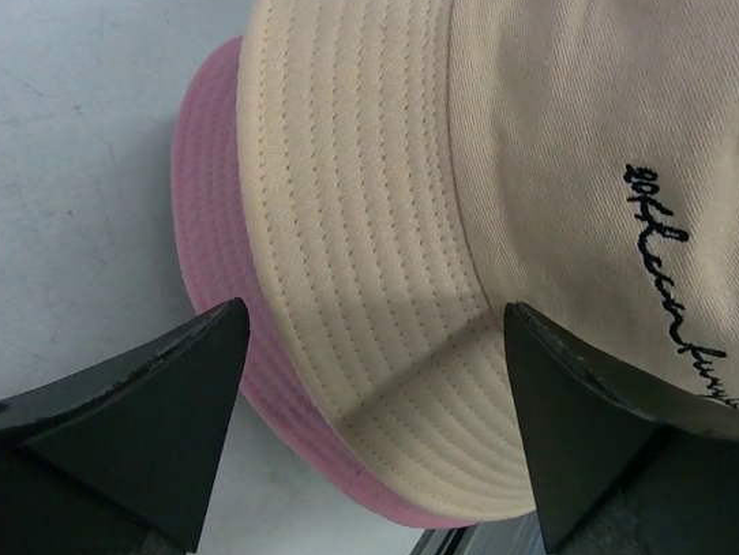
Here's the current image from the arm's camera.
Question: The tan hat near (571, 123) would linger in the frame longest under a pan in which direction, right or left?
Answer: right

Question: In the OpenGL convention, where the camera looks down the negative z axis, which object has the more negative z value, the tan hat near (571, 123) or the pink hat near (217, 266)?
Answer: the pink hat

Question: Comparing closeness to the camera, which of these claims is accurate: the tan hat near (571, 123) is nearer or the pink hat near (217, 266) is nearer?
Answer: the tan hat is nearer

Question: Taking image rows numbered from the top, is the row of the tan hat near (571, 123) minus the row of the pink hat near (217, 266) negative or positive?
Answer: negative

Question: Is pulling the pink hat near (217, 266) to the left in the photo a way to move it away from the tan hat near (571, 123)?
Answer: yes

